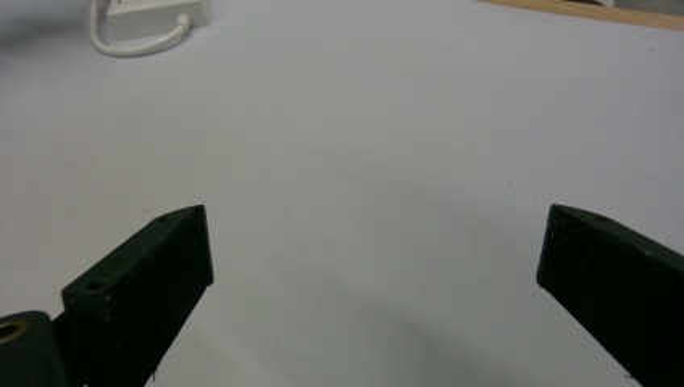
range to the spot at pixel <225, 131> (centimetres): 22.9
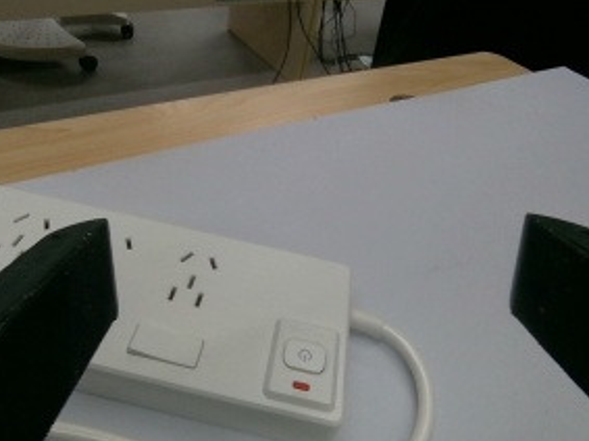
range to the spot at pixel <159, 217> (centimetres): 27.6
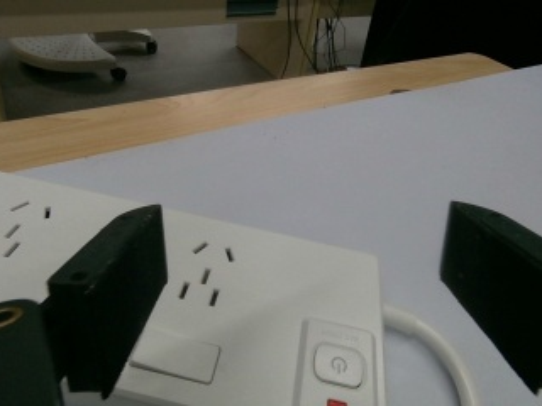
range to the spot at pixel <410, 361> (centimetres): 16.7
